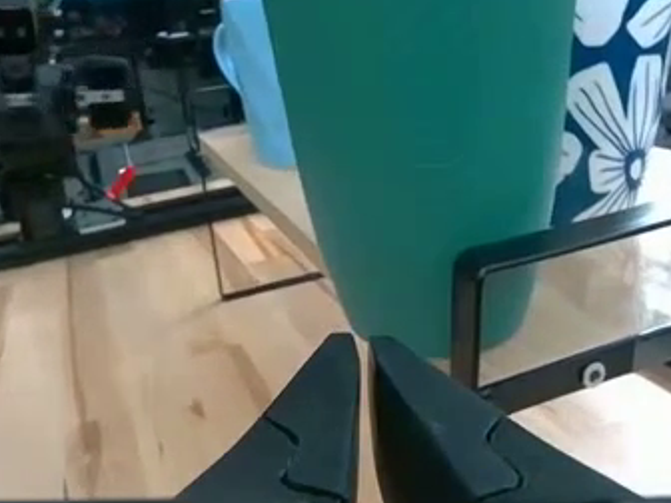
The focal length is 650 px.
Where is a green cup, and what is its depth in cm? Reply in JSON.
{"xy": [420, 22], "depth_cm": 13.4}
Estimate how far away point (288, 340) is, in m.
0.49
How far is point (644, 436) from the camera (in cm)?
34.7
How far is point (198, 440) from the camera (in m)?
0.39
